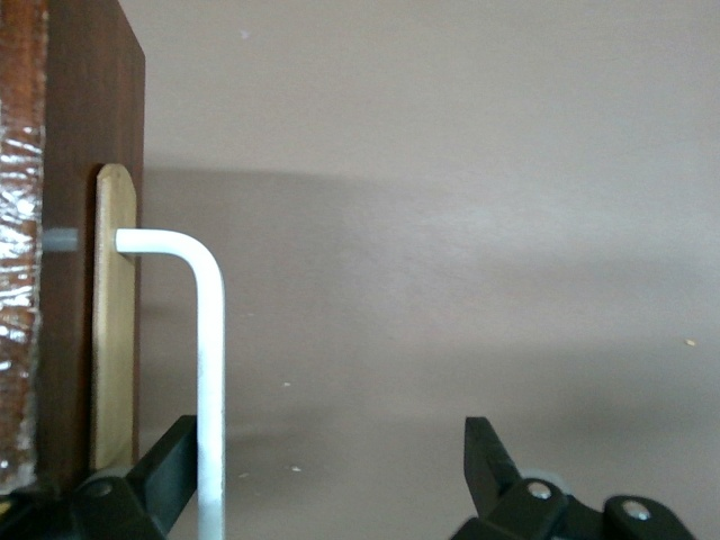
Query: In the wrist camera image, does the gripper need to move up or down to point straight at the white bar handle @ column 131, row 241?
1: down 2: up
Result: 2
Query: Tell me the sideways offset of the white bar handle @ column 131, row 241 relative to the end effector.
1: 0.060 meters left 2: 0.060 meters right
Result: 1
